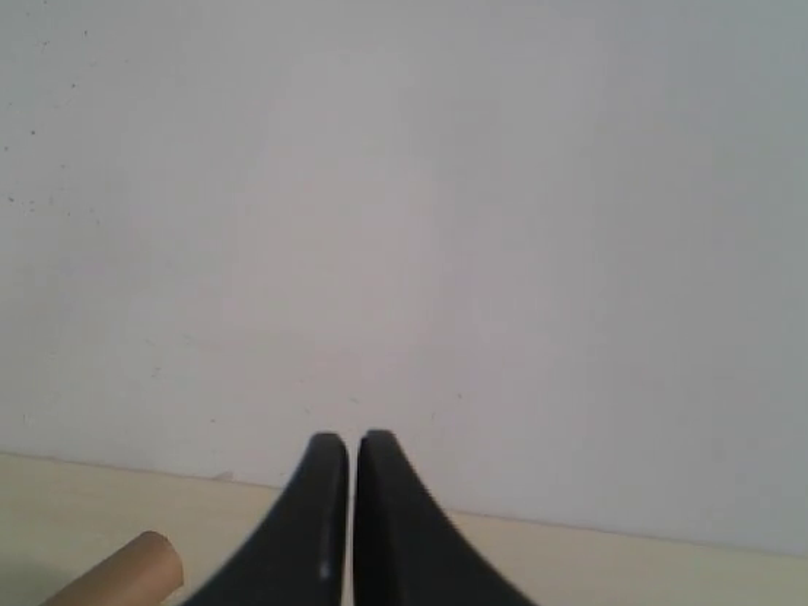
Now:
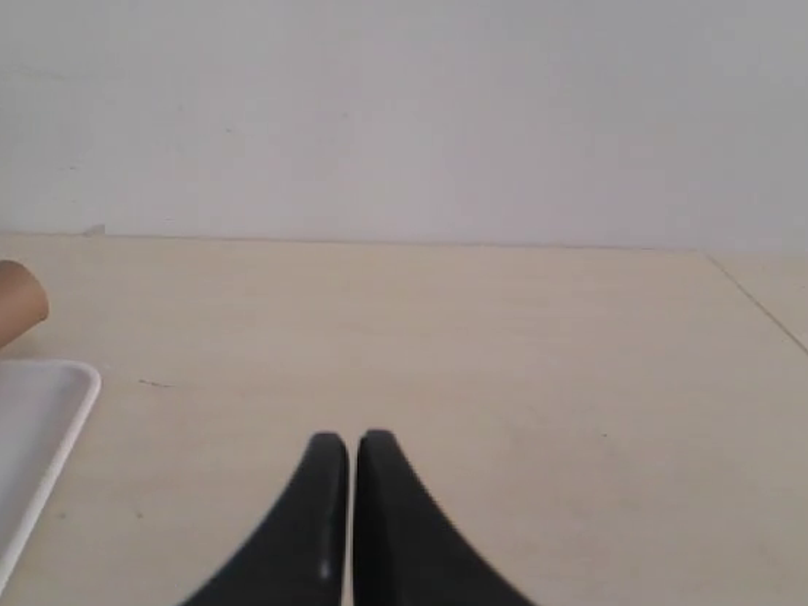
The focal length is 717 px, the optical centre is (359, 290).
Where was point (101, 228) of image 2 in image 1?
[230, 474]
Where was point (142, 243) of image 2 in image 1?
[264, 492]
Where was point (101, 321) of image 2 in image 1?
hidden
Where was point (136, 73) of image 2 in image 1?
[279, 349]
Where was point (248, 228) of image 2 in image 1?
hidden
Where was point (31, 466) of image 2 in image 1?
out of view
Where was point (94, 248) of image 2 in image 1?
[221, 496]
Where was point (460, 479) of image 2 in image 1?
out of view
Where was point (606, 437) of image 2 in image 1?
out of view
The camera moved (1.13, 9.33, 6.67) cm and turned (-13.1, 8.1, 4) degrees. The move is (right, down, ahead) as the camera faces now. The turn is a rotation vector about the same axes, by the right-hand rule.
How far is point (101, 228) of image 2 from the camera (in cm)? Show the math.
In image 1: (230, 474)
Lens distortion: small
Without the rotation = (230, 474) rotated by (13.1, -8.1, -4) degrees = (135, 321)
Disparity in y = 321 - 228 = 93 px
Pixels from centre = 321 - 290 = 31 px
Depth = (focal length * move down - pixels from centre * move ahead) / disparity = (717 * 9.33 - 31 * 6.67) / 93 = (6689.61 - 206.77) / 93 = 6482.84 / 93 = 69.7 cm
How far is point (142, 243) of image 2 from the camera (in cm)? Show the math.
In image 1: (264, 492)
Lens distortion: small
Without the rotation = (264, 492) rotated by (13.1, -8.1, -4) degrees = (172, 335)
Disparity in y = 335 - 243 = 92 px
Pixels from centre = 335 - 290 = 45 px
Depth = (focal length * move down - pixels from centre * move ahead) / disparity = (717 * 9.33 - 45 * 6.67) / 92 = (6689.61 - 300.15) / 92 = 6389.46 / 92 = 69.5 cm
